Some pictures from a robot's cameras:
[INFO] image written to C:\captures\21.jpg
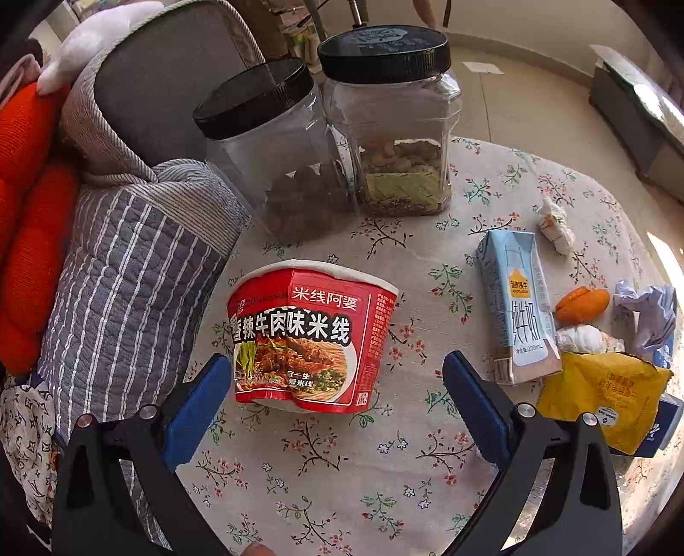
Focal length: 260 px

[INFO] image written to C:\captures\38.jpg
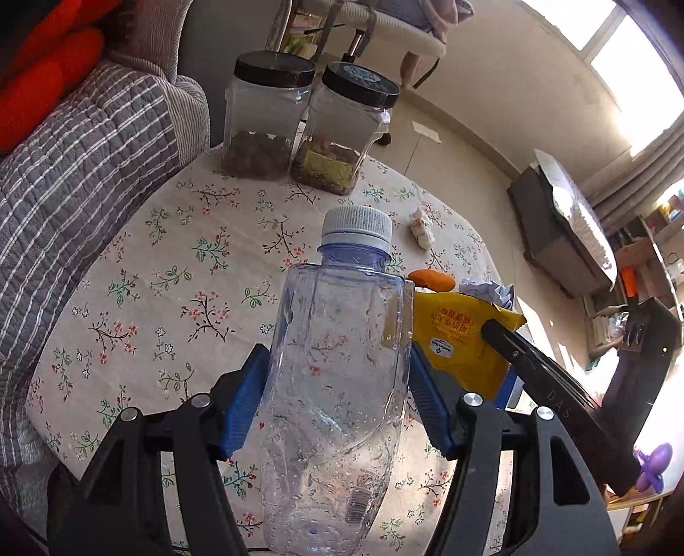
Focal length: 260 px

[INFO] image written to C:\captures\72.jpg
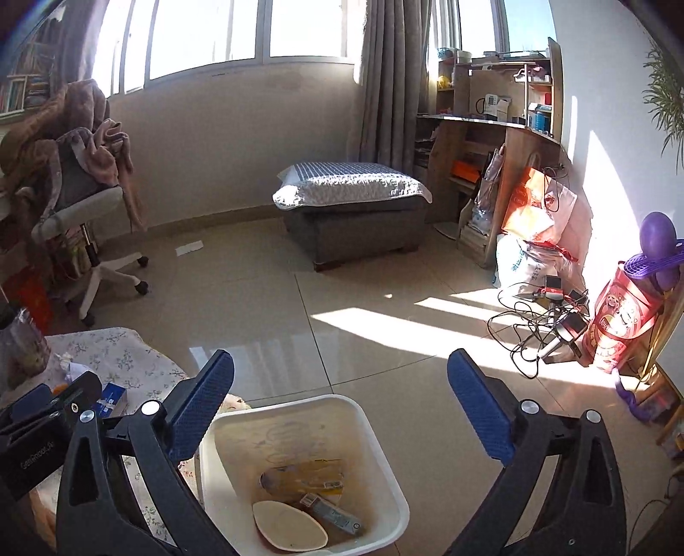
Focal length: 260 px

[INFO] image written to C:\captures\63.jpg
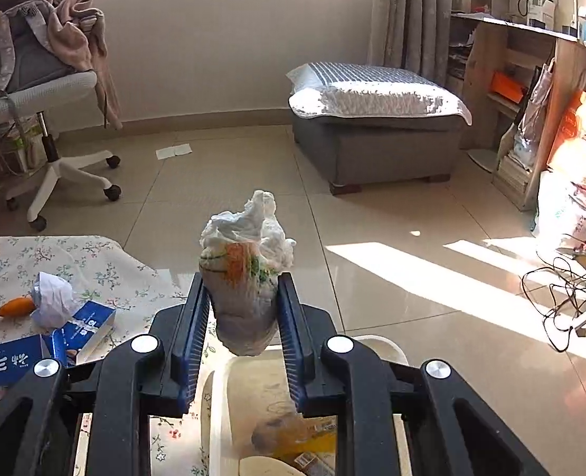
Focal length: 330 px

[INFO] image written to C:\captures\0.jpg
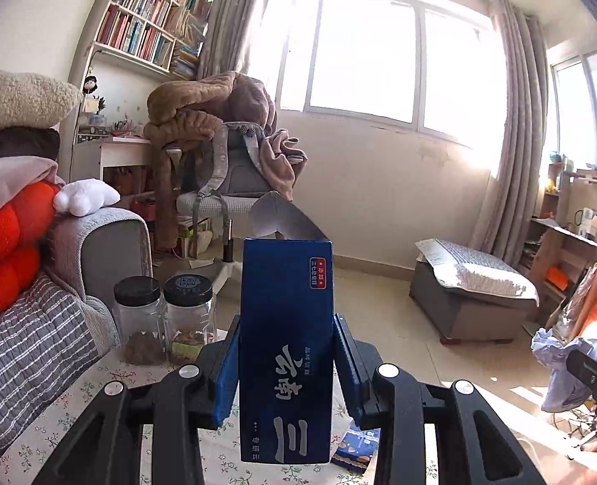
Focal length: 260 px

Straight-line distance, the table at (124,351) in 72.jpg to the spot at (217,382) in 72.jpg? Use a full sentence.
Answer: The Euclidean distance from the table at (124,351) in 72.jpg to the spot at (217,382) in 72.jpg measures 49 cm.
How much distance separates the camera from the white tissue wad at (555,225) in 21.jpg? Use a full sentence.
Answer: The image puts the white tissue wad at (555,225) in 21.jpg at a depth of 18 cm.
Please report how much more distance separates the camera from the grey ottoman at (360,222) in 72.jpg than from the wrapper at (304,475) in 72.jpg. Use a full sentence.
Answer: Relative to the camera, the grey ottoman at (360,222) in 72.jpg is deeper than the wrapper at (304,475) in 72.jpg by 69 cm.
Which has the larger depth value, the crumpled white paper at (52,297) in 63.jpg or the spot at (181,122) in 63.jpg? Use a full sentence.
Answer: Measured from the camera, the farther of the crumpled white paper at (52,297) in 63.jpg and the spot at (181,122) in 63.jpg is the spot at (181,122) in 63.jpg.
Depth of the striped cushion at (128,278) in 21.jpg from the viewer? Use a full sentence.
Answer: The scene depth at the striped cushion at (128,278) in 21.jpg is 18 cm.
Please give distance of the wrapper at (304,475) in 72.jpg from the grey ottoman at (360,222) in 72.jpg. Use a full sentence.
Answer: The wrapper at (304,475) in 72.jpg and the grey ottoman at (360,222) in 72.jpg are 91 cm apart.
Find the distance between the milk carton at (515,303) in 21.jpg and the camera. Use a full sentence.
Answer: The depth of the milk carton at (515,303) in 21.jpg is 16 cm.
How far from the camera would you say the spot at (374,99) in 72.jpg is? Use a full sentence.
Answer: The depth of the spot at (374,99) in 72.jpg is 128 cm.
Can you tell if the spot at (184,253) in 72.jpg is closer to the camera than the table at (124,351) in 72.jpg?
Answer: no
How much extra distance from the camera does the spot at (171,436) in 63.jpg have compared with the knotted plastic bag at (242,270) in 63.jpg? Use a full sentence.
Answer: The extra depth of the spot at (171,436) in 63.jpg over the knotted plastic bag at (242,270) in 63.jpg is 15 cm.
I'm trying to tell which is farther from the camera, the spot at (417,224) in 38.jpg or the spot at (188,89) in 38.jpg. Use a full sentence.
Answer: Of the spot at (417,224) in 38.jpg and the spot at (188,89) in 38.jpg, the camera is farther from the spot at (417,224) in 38.jpg.
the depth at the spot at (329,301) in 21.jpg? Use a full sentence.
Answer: From where the picture was taken, the spot at (329,301) in 21.jpg is about 15 cm away.
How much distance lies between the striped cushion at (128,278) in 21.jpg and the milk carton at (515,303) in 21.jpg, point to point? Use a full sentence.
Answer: The Euclidean distance from the striped cushion at (128,278) in 21.jpg to the milk carton at (515,303) in 21.jpg measures 32 cm.
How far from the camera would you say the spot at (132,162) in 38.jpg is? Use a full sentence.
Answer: The depth of the spot at (132,162) in 38.jpg is 20 cm.
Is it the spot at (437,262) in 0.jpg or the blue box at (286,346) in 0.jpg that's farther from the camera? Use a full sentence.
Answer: Looking at the spot at (437,262) in 0.jpg and the blue box at (286,346) in 0.jpg, the one further back is the spot at (437,262) in 0.jpg.
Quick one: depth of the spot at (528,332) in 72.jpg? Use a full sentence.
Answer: The image puts the spot at (528,332) in 72.jpg at a depth of 78 cm.
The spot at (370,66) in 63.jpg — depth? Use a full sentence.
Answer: Along the camera's viewing axis, the spot at (370,66) in 63.jpg is 130 cm out.
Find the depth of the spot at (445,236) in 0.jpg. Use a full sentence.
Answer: Relative to the camera, the spot at (445,236) in 0.jpg sits at a depth of 166 cm.
